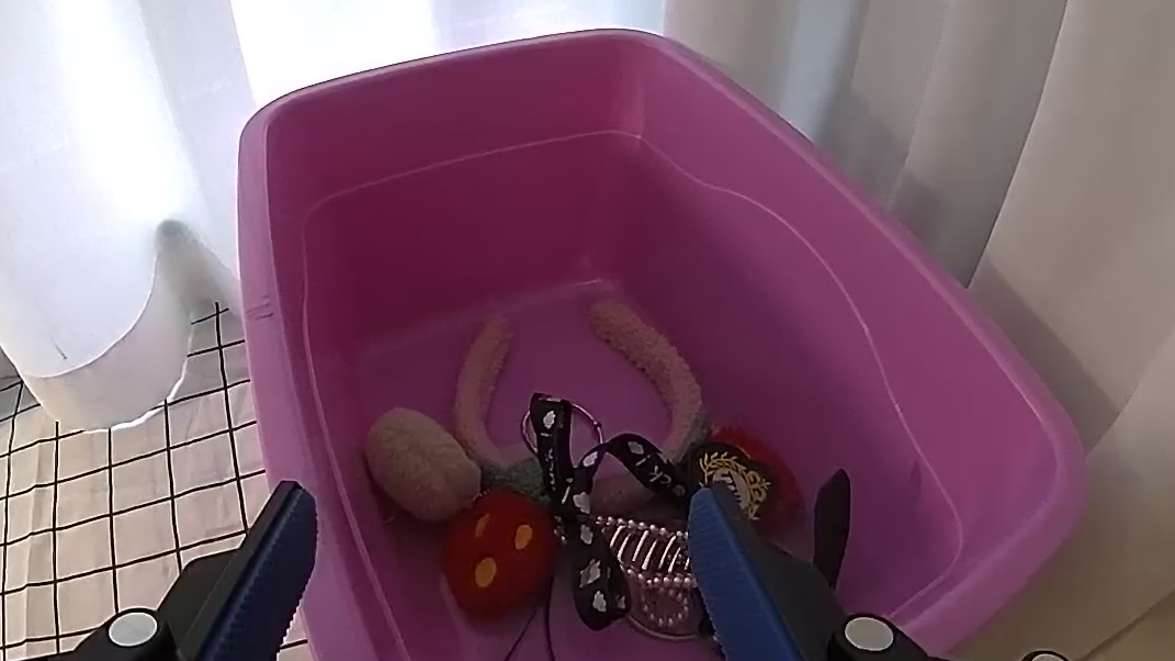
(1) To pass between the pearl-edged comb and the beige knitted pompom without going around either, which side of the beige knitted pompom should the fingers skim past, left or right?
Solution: Right.
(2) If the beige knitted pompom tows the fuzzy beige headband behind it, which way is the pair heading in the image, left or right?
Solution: Left.
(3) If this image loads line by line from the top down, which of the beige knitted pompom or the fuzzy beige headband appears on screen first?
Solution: The fuzzy beige headband.
